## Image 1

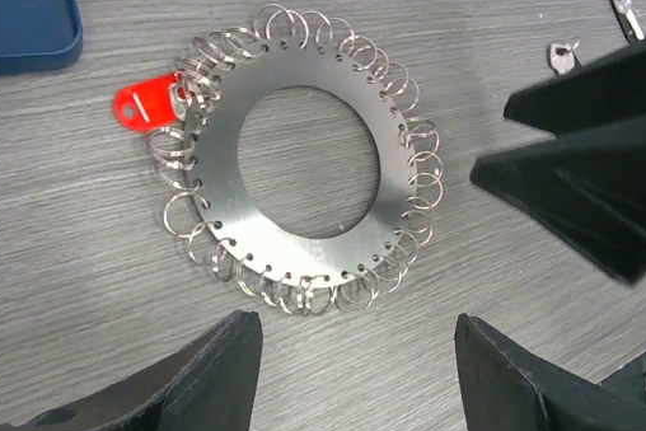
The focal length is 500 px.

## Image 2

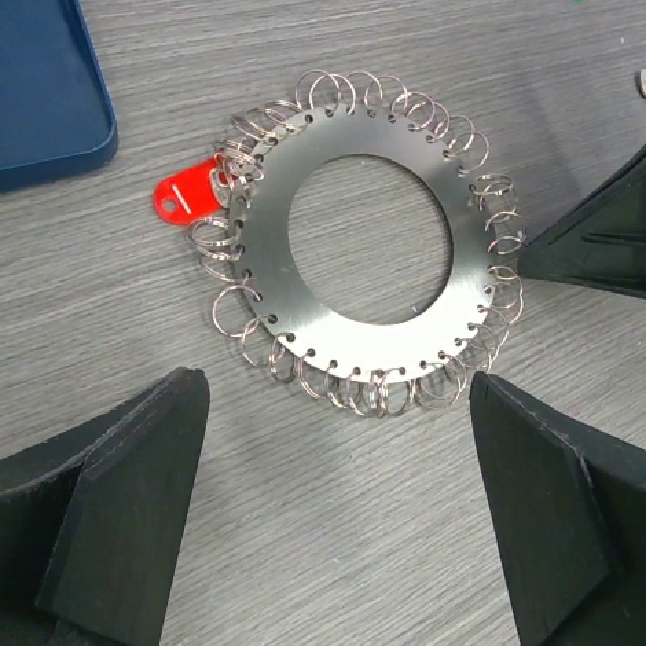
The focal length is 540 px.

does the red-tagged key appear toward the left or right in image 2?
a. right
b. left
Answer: b
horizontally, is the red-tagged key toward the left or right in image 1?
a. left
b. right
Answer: a
